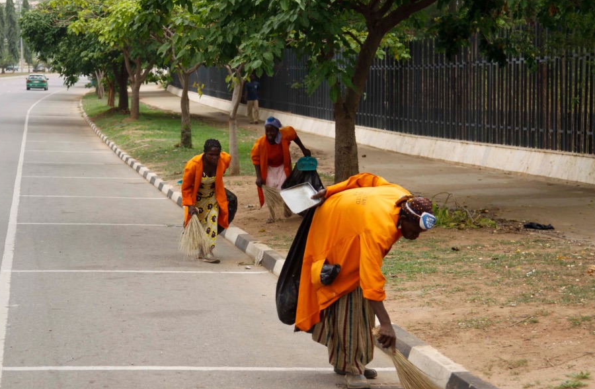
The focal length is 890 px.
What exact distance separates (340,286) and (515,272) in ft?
11.3

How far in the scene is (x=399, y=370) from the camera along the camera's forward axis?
5.42 metres

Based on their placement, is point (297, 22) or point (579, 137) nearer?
point (297, 22)

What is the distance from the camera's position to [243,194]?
1524 cm

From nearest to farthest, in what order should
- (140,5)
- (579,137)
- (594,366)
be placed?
(594,366)
(140,5)
(579,137)

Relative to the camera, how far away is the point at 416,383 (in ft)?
17.9

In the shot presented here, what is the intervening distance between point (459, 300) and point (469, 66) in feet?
41.1

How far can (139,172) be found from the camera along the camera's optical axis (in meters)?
19.9

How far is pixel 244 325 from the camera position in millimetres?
7354

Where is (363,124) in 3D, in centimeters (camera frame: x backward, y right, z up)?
(-2518, 185, 197)

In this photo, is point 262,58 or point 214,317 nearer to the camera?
point 214,317

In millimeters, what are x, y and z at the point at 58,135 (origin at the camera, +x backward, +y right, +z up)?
(-30354, -8151, 1995)

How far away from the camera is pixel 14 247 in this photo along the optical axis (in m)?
10.6

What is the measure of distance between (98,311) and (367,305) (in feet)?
9.91

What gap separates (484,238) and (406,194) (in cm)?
548

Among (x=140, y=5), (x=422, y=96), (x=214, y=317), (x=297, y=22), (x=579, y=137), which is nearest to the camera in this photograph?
(x=214, y=317)

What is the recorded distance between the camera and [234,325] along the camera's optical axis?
7346 millimetres

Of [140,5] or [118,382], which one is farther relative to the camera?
[140,5]

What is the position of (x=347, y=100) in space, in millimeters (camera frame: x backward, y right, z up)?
(-12808, 716, 1351)

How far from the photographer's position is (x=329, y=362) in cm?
577

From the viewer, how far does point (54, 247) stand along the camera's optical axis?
10.7m

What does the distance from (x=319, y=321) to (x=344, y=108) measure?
7.45 meters

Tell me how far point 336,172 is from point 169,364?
7161mm
